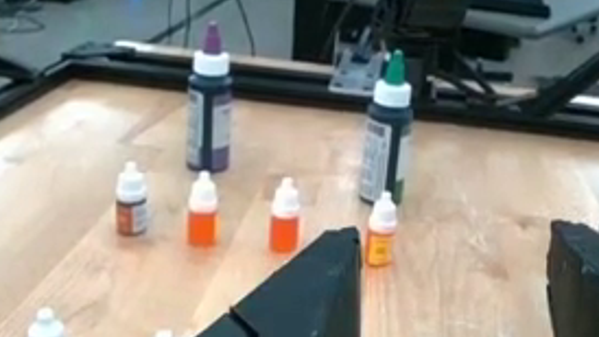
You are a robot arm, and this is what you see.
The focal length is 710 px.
Tell me the distance from the viewpoint to point (589, 3). (in meters) 1.183
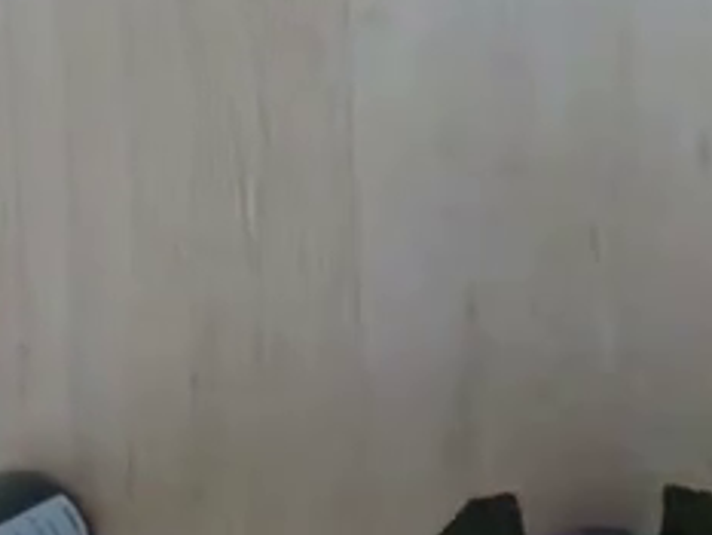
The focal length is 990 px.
Tell me the distance from the viewpoint to point (664, 466). (in meters) 0.102
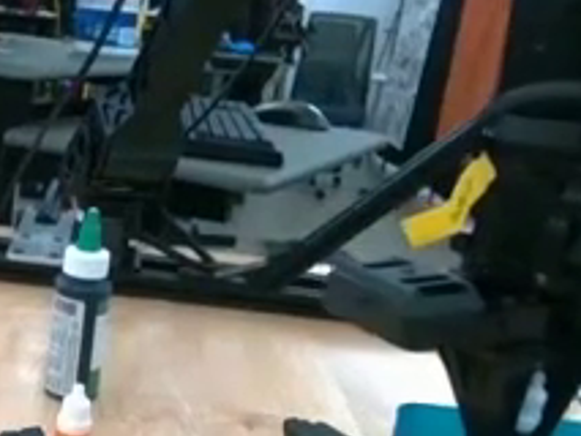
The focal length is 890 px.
Tell me the distance from the viewpoint to point (99, 350). (in meters) 0.547
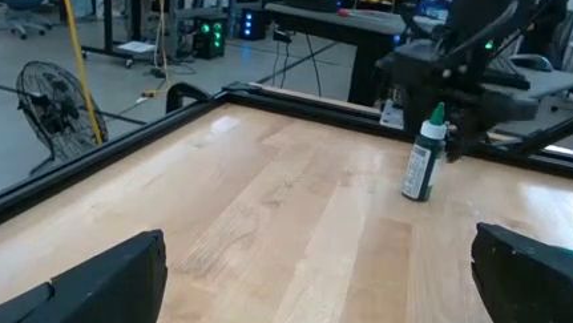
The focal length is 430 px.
Tell me the distance from the viewpoint to point (359, 108). (in meters) 0.878
